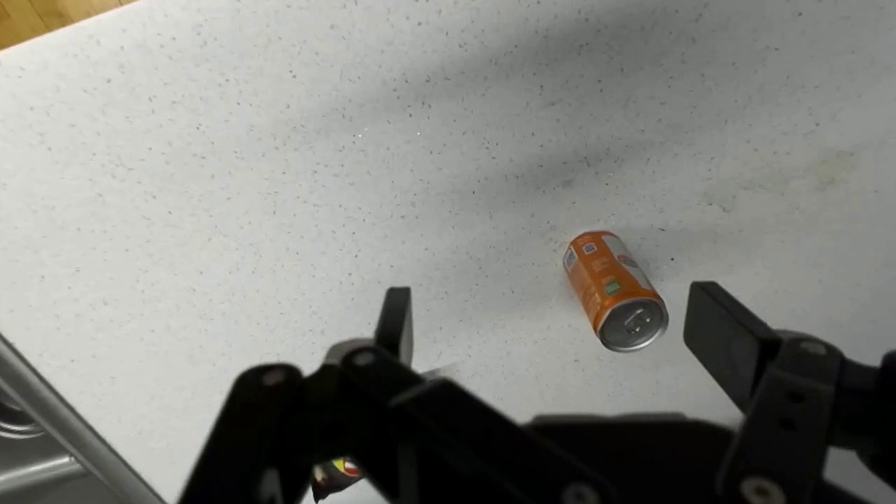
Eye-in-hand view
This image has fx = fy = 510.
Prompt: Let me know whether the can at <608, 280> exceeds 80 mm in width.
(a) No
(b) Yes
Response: a

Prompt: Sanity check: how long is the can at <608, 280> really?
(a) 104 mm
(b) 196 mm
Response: a

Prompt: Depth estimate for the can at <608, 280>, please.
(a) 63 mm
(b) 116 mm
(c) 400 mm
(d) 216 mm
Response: c

